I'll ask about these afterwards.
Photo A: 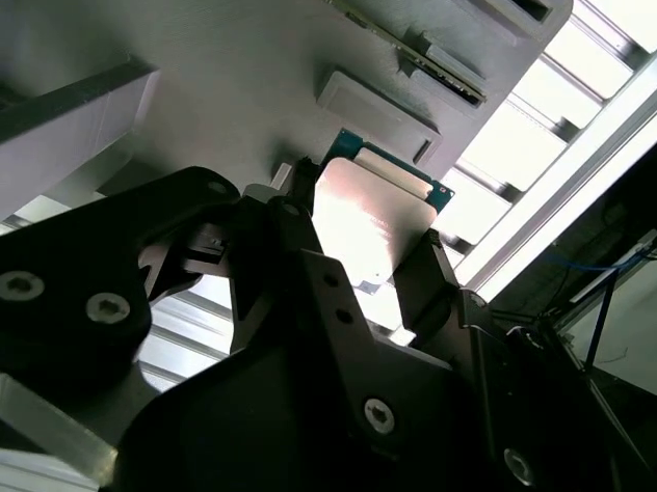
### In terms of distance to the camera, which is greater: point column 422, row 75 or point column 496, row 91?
point column 496, row 91

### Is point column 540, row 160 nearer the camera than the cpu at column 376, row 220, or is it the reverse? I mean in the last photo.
cpu at column 376, row 220

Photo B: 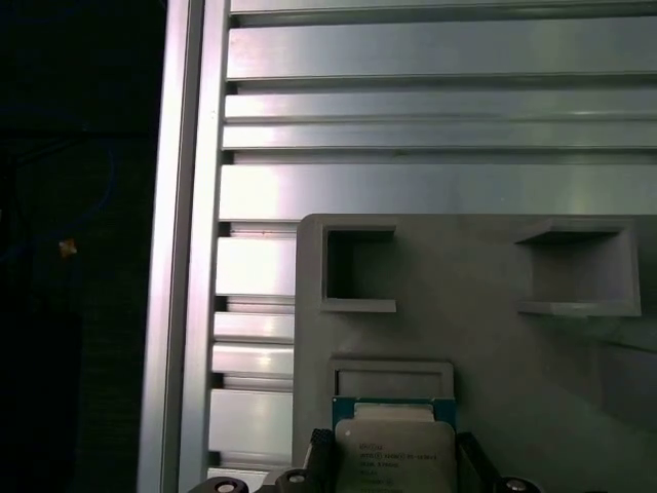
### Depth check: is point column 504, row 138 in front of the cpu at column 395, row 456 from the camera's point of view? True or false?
false

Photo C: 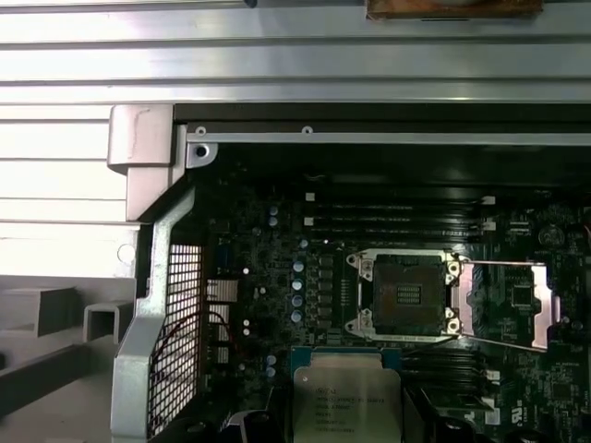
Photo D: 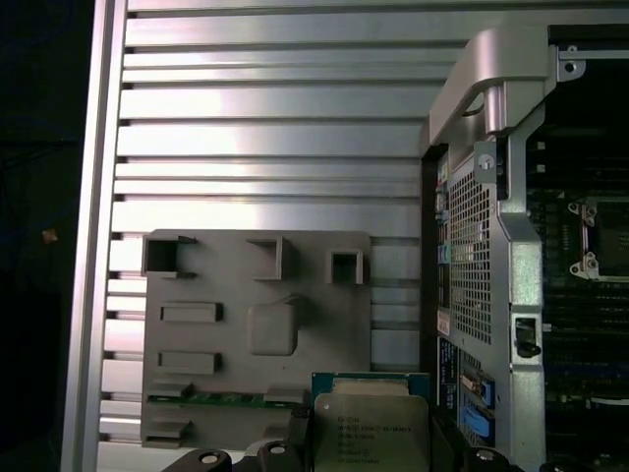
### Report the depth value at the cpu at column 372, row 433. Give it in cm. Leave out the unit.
12.2

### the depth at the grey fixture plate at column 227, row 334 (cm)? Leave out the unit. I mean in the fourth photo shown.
37.0

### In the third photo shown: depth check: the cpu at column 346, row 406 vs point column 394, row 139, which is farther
point column 394, row 139

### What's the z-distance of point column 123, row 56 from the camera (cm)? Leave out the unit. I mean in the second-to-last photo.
35.8

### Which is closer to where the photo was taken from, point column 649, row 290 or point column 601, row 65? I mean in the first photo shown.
point column 601, row 65

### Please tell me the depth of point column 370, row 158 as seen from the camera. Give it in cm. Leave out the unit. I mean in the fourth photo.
38.1

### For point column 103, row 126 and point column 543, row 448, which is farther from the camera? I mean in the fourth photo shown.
point column 103, row 126

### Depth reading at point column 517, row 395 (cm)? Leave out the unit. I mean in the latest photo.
19.4

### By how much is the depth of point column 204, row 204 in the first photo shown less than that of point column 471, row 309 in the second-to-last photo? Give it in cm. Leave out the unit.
18.2

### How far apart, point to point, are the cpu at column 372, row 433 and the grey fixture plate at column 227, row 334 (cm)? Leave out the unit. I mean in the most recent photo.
27.0

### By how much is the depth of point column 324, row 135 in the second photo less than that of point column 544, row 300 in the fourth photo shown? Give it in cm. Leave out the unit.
12.0

